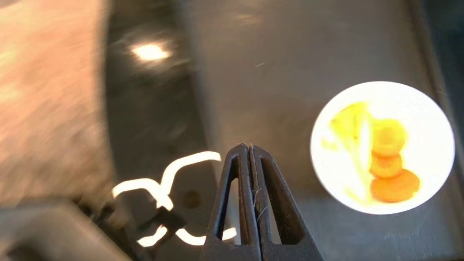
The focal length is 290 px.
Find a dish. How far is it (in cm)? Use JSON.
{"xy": [428, 113], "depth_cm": 26.5}
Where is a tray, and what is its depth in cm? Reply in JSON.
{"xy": [297, 40], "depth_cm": 31.8}
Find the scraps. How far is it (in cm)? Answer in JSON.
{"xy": [387, 172], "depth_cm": 28.7}
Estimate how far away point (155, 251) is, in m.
0.325
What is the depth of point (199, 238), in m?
0.319
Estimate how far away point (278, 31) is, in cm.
32.0
